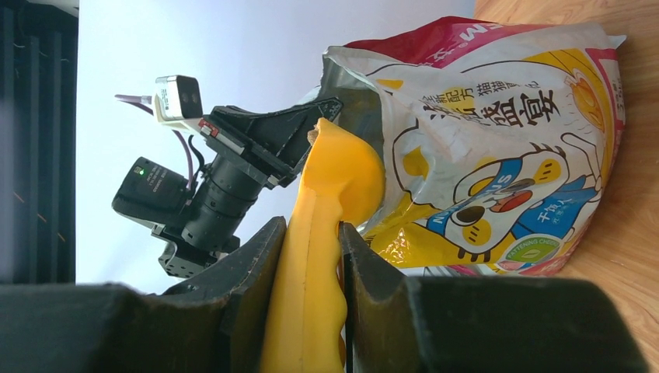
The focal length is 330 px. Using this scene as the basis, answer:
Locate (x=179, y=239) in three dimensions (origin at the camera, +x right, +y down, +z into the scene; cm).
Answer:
(-16.2, 6.1, 36.6)

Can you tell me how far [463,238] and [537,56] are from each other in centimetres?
15.1

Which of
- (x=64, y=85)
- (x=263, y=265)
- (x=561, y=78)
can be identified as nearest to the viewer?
(x=263, y=265)

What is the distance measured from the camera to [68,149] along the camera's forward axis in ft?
6.881

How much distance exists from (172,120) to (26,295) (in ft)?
1.023

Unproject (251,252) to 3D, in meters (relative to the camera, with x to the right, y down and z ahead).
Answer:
(-0.023, 0.021, 0.101)

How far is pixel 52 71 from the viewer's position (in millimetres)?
1989

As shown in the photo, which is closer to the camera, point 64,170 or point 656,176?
point 656,176

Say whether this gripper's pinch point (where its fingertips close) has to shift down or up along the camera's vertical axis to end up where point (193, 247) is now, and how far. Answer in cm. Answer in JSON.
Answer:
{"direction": "down", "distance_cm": 5.1}

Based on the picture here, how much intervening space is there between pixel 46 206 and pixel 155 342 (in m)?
2.551

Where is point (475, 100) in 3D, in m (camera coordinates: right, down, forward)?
(0.105, -0.059, 0.231)

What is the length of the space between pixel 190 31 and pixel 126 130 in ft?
0.964

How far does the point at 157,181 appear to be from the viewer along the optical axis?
1.076ft

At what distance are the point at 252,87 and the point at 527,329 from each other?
0.850 metres

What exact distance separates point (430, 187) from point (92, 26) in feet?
3.161

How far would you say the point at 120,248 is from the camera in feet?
2.832

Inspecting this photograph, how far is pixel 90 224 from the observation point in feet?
2.816

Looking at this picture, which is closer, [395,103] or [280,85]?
[395,103]

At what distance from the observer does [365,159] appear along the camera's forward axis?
0.594 ft

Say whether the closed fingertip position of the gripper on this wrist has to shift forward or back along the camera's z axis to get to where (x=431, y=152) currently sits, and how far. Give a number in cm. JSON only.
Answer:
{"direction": "forward", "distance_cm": 3.0}

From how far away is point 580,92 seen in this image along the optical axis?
240 millimetres

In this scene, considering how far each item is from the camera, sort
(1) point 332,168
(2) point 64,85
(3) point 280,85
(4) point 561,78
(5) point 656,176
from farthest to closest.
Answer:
(2) point 64,85 > (3) point 280,85 > (5) point 656,176 > (4) point 561,78 > (1) point 332,168

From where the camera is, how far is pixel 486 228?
0.835 ft

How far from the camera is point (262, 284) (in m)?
0.089

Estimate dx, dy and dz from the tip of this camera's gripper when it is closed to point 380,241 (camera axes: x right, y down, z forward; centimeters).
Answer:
(5.0, 2.8, 12.0)

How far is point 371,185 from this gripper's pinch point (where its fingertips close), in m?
0.047
